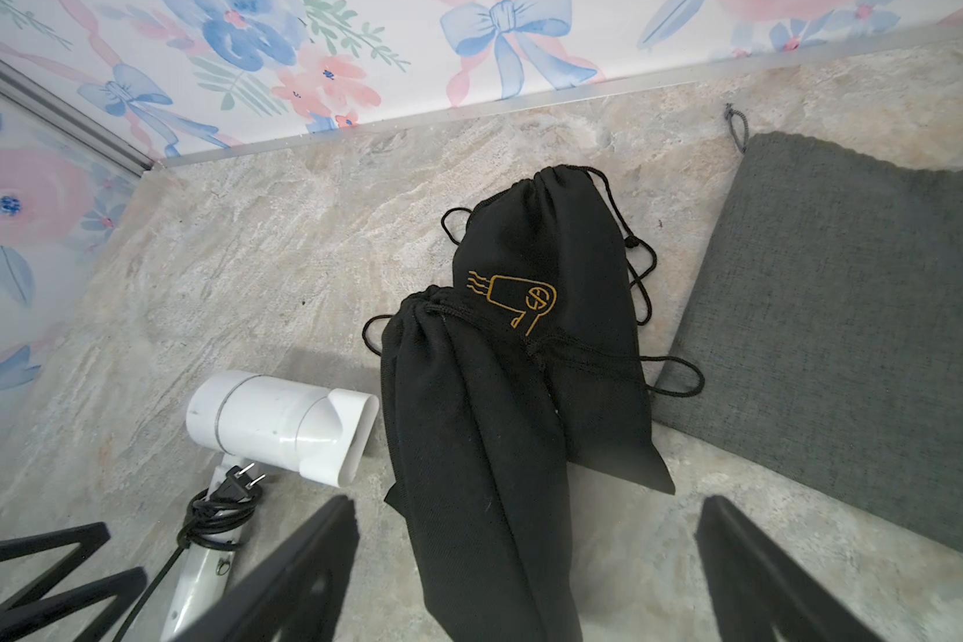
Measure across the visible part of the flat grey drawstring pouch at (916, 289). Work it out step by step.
Real size ~ 26.4 cm
Opposite edges: (840, 500), (959, 170)
Apparent size = sqrt((959 - 840)**2 + (500 - 170)**2) = 351 px
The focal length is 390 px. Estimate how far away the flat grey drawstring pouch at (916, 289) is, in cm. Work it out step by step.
Distance = focal length * real size / apparent size = 390 * 26.4 / 351 = 29.3 cm
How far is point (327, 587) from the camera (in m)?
0.082
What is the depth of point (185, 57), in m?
0.463
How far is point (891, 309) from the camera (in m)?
0.275
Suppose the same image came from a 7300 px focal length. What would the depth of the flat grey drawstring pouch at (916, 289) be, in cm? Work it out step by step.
Distance = focal length * real size / apparent size = 7300 * 26.4 / 351 = 549.1 cm
